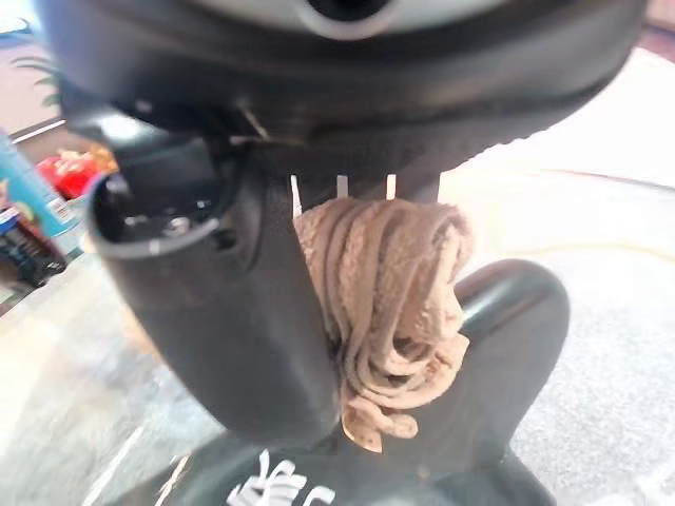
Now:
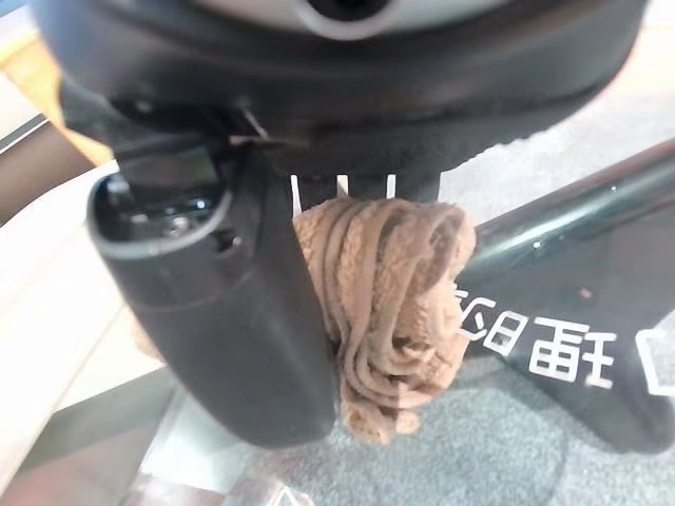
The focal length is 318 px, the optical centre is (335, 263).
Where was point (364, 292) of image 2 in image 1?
moved
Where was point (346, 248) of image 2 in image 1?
moved
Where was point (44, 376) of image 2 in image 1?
out of view
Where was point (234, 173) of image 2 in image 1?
on the gripper
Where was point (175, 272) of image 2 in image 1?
on the gripper
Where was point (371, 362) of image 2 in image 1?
moved
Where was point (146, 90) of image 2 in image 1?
on the gripper
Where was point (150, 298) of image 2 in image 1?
on the gripper
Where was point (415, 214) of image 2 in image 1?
moved
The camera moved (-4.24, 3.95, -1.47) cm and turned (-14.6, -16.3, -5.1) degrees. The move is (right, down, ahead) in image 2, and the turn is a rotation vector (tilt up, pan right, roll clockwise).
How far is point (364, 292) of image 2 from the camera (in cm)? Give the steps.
In image 1: it moved, so can't triangulate
Estimated depth ≈ 8.2 cm
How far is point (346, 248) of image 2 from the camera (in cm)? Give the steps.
In image 1: it moved, so can't triangulate
Estimated depth ≈ 8.3 cm
